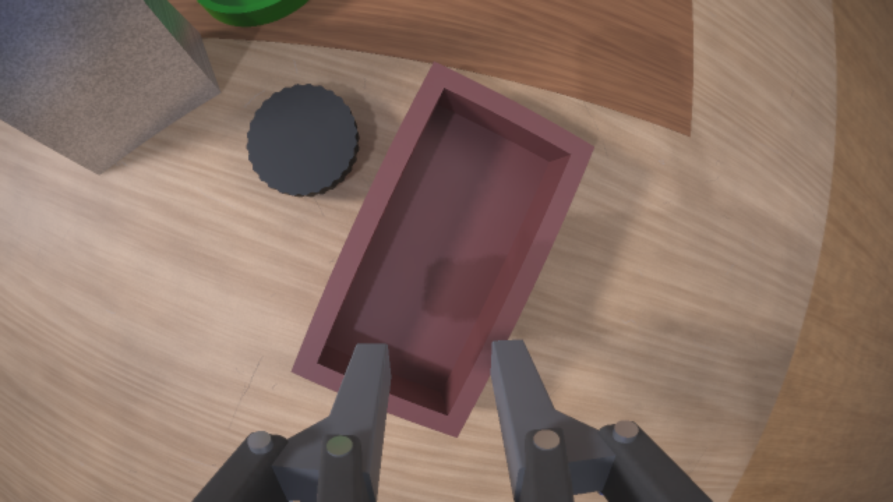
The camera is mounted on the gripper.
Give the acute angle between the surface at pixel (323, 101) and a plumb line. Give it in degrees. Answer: 90 degrees
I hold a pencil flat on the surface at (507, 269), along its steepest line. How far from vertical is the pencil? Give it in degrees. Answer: 2 degrees
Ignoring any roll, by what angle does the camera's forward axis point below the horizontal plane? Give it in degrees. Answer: 82 degrees
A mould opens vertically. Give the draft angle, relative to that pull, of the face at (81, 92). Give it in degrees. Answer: 18 degrees
